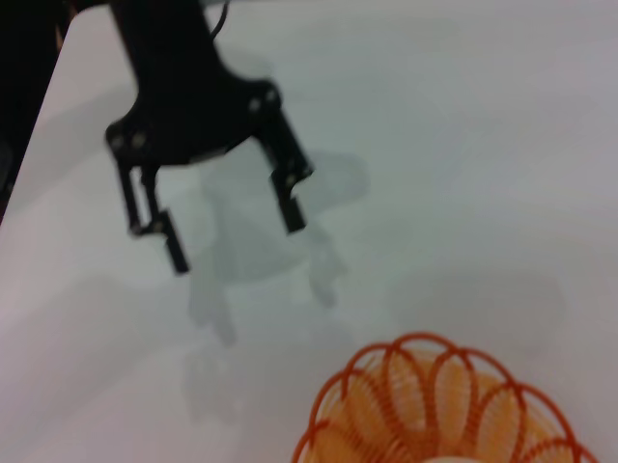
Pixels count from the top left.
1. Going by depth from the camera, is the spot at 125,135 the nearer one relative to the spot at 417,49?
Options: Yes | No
Yes
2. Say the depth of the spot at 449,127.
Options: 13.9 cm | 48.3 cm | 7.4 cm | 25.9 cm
48.3 cm
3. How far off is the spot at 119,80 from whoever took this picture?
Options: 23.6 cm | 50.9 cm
50.9 cm
